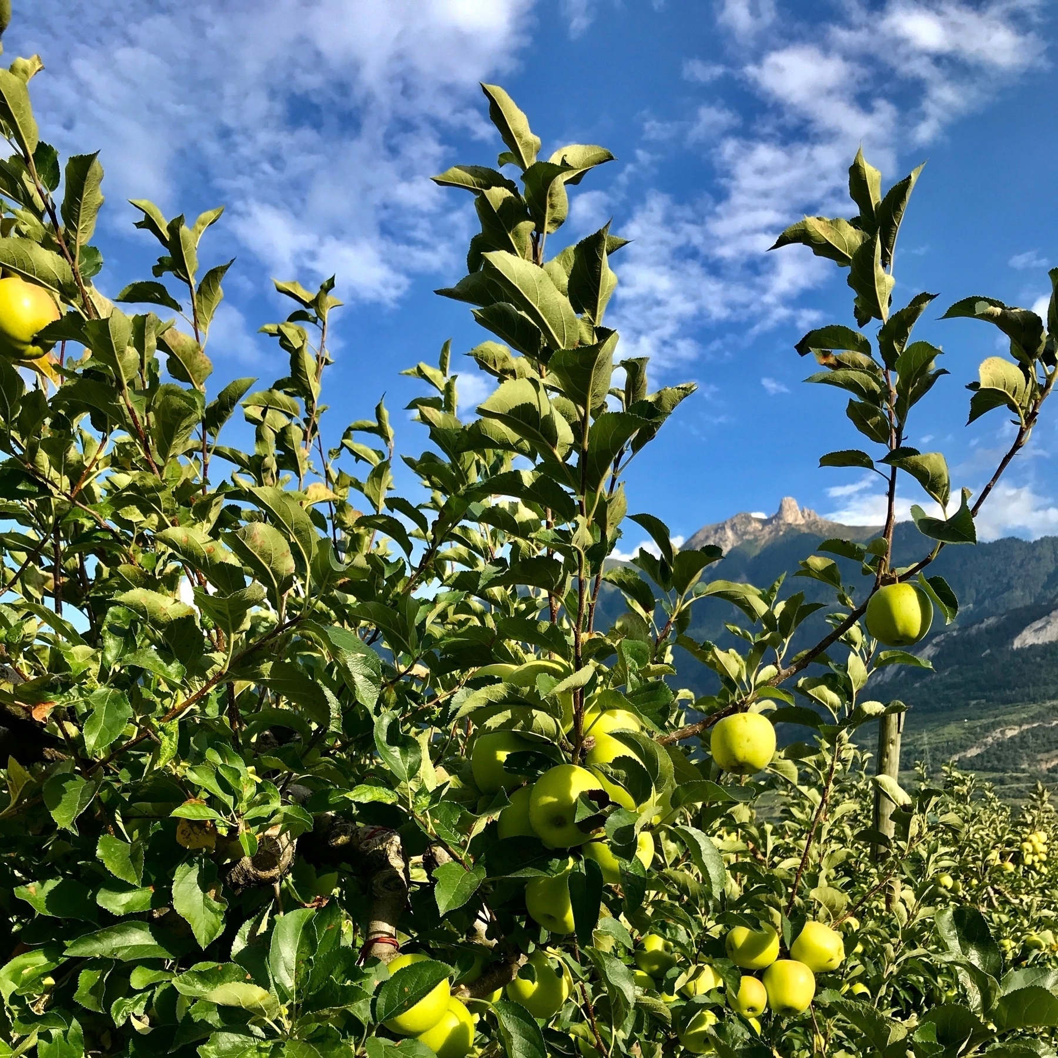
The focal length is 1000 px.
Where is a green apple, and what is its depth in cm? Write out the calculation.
Pixel: (561, 804)
Endpoints: (551, 846), (571, 764)
Size in pixels = √((571 - 551)² + (846 - 764)²) = 84 px
True size ≈ 6.6 cm
Depth = focal length · true size / size in pixels = 1000 · 6.6 / 84 = 78.6 cm
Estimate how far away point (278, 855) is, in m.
0.866
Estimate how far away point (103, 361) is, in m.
0.919
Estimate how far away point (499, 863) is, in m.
0.813
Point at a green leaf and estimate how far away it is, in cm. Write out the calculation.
Pixel: (126, 944)
Endpoints: (67, 945), (184, 943)
Size in pixels = √((184 - 67)² + (945 - 943)²) = 117 px
True size ≈ 9.5 cm
Depth = focal length · true size / size in pixels = 1000 · 9.5 / 117 = 81.2 cm
